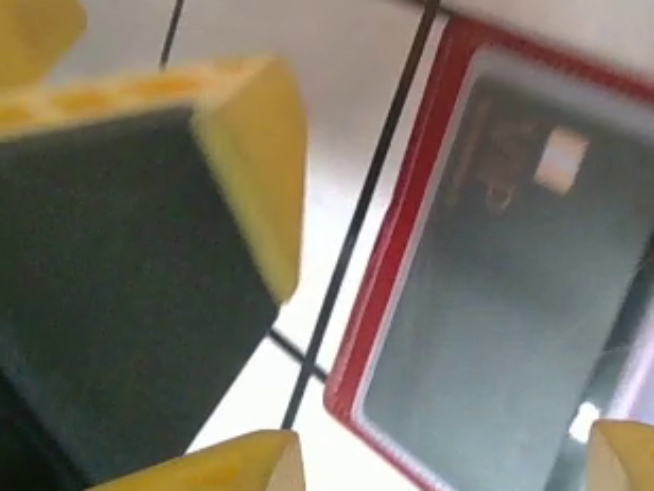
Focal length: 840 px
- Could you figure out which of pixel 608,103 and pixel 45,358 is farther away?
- Pixel 608,103.
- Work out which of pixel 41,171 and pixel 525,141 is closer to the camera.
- Pixel 41,171.
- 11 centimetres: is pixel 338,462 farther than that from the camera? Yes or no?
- Yes.
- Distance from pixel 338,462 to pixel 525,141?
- 10.2 centimetres.
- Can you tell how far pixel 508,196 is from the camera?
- 17.3 centimetres.
